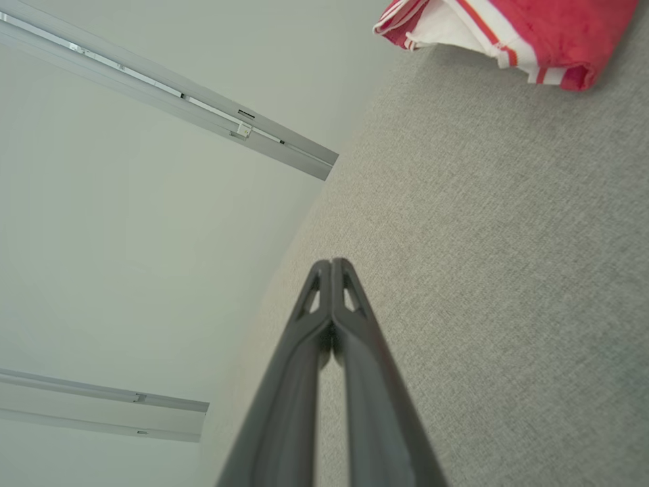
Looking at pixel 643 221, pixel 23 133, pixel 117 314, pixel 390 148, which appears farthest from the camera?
pixel 117 314

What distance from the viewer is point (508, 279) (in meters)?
0.17

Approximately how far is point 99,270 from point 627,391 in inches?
34.82

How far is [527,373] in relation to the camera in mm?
153

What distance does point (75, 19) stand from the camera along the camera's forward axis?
1.614ft

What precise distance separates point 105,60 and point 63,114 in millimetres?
127

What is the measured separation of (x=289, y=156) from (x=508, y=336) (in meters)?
0.61

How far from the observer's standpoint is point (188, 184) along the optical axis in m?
0.69

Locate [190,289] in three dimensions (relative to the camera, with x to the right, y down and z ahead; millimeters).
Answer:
(-337, 117, 830)

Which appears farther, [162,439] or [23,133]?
[162,439]

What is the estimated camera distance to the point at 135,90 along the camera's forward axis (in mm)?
558

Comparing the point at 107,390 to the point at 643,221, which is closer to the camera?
the point at 643,221

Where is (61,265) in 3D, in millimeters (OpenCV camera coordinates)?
(-585, 49, 717)

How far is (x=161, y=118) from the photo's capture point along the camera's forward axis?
0.61 meters

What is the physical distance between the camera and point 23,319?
0.77m

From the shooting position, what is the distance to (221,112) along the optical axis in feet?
2.05

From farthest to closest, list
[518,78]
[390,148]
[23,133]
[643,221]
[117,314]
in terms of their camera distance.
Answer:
[117,314], [23,133], [390,148], [518,78], [643,221]

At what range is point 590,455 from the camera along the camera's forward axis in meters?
0.13

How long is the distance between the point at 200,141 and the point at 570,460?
2.242 ft

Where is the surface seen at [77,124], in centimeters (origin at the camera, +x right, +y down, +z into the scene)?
(-44.2, -21.4, 57.4)

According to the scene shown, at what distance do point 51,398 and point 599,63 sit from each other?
1314mm

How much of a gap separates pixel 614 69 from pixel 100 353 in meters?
1.11
